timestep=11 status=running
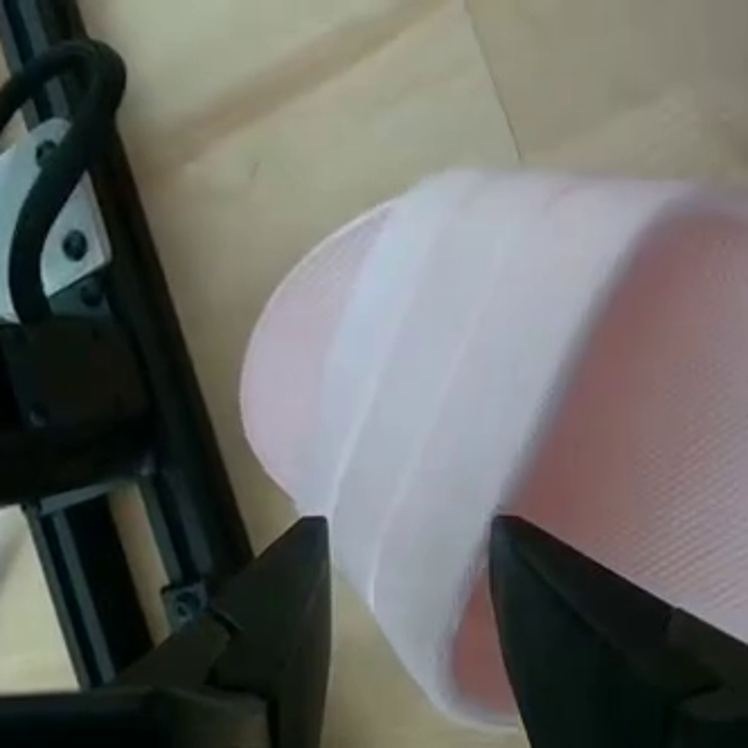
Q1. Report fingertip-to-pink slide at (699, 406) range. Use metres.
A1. 0.070

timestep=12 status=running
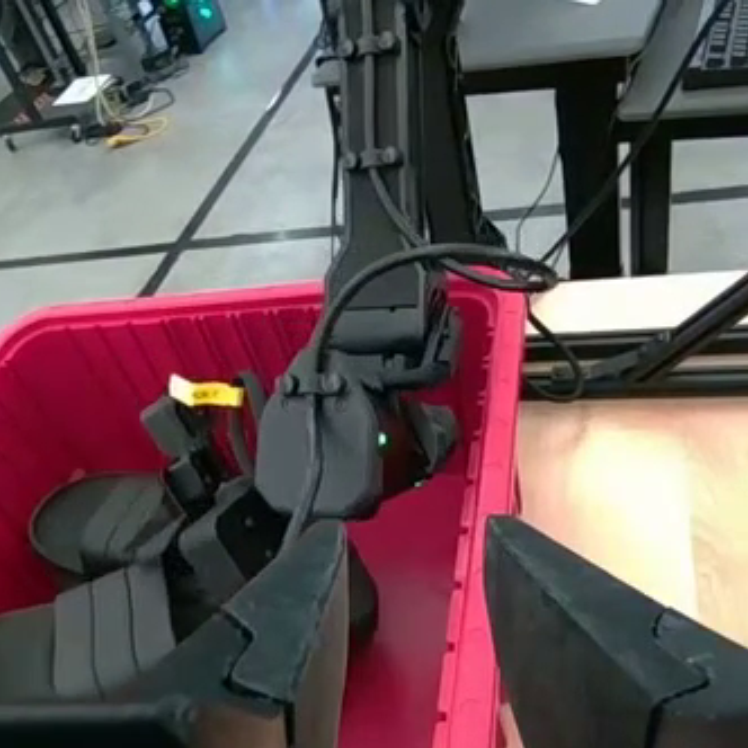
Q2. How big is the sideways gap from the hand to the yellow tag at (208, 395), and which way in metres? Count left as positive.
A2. 0.094

